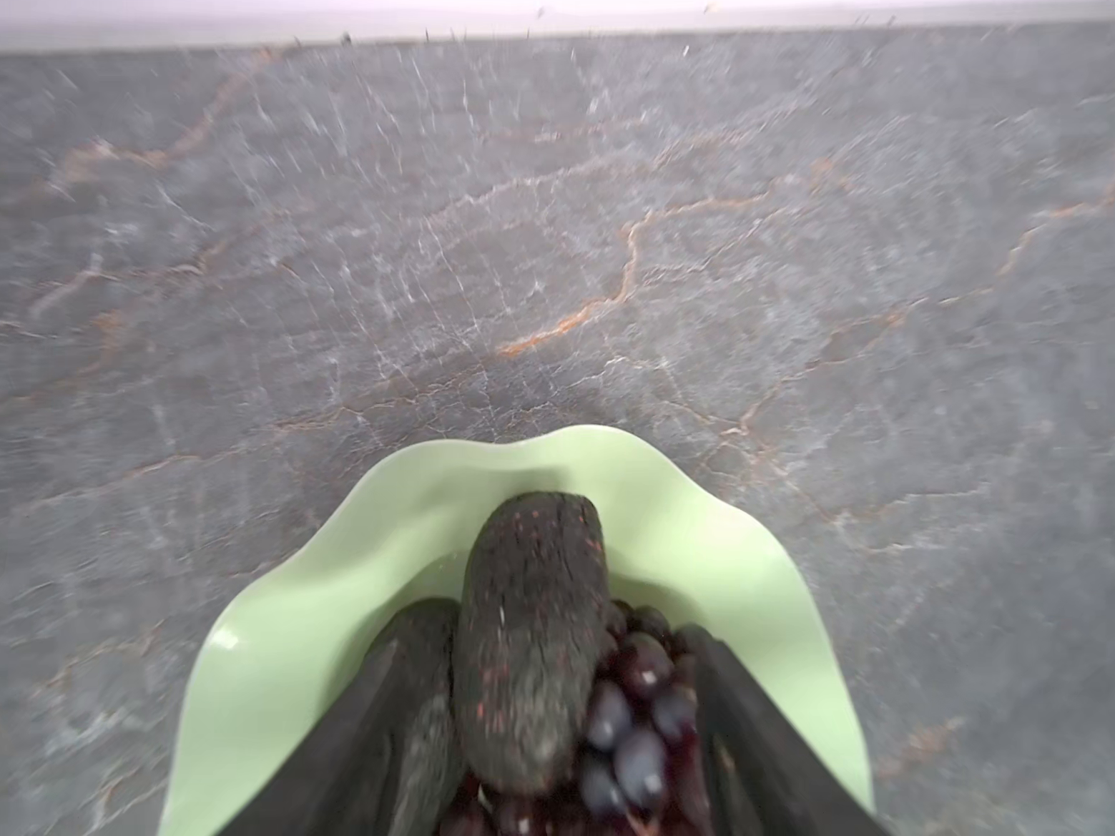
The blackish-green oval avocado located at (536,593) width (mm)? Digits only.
46
